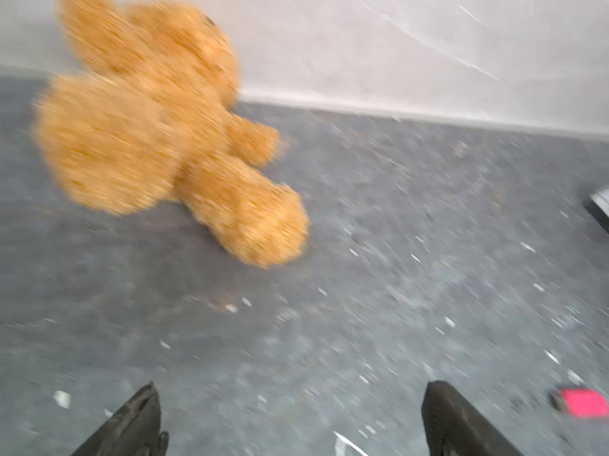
Question: Can you tell me how I should move the hand, sideways, vertically and forward or back, to get to the teddy bear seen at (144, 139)? In meters, please.
Answer: left: 0.087, then up: 0.040, then forward: 0.129

